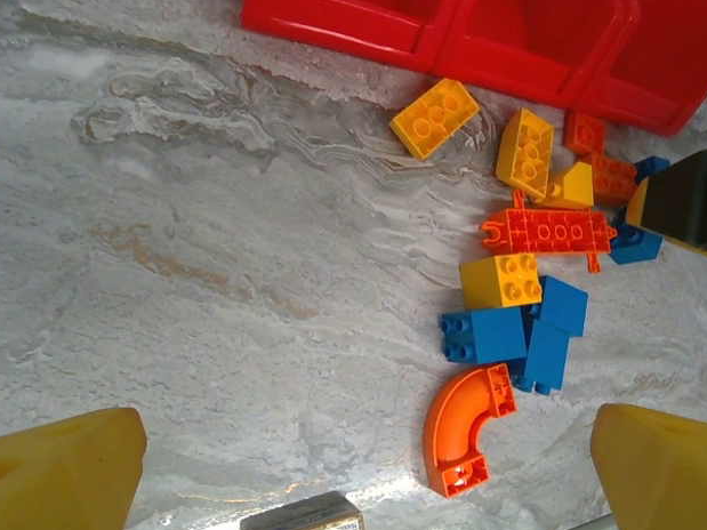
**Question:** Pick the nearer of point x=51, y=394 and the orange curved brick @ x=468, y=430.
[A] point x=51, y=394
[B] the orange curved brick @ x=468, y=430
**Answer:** A

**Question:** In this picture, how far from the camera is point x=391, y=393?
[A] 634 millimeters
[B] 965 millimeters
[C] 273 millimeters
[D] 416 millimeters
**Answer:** C

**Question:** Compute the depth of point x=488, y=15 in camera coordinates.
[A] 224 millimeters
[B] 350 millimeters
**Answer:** B

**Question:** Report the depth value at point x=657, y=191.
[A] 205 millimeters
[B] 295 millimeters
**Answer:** B

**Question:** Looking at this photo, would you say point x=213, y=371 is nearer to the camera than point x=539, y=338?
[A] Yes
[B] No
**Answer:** A

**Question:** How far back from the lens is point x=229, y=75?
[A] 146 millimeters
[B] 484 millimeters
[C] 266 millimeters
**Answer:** C

